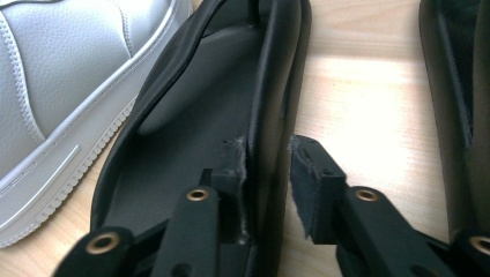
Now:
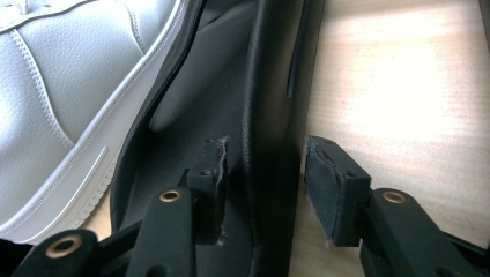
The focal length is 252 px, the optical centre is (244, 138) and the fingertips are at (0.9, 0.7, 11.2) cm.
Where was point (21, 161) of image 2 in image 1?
out of view
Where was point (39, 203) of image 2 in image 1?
out of view
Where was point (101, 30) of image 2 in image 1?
[91, 26]
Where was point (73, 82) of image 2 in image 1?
[55, 74]
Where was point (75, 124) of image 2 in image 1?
[50, 118]
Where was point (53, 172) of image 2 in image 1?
[16, 167]
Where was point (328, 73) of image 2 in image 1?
[309, 100]
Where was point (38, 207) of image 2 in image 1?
out of view
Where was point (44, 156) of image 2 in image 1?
[9, 148]
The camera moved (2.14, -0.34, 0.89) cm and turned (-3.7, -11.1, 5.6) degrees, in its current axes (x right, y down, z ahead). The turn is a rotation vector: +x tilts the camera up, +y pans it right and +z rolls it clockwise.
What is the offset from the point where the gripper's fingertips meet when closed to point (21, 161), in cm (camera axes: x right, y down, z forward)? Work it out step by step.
Same point in image 1: out of view, so can't triangulate
Depth ≈ 14.3 cm
Right of the camera = (x - centre x) * depth / focal length = (21 - 244) * 14.3 / 252 = -12.7 cm
Down from the camera = (y - centre y) * depth / focal length = (161 - 138) * 14.3 / 252 = 1.3 cm
From the fingertips = (right, down, depth) - fingertips = (-12.7, 1.3, 14.3) - (0.9, 0.7, 11.2) = (-13.6, 0.6, 3.1) cm
Between the fingers? no
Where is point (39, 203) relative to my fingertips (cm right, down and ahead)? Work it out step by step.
Same point in image 1: out of view, so can't triangulate
Depth ≈ 15.4 cm
Right of the camera ≈ -12.7 cm
Down from the camera ≈ 4.1 cm
From the fingertips = (right, down, depth) - fingertips = (-12.7, 4.1, 15.4) - (0.9, 0.7, 11.2) = (-13.6, 3.4, 4.2) cm
Between the fingers? no
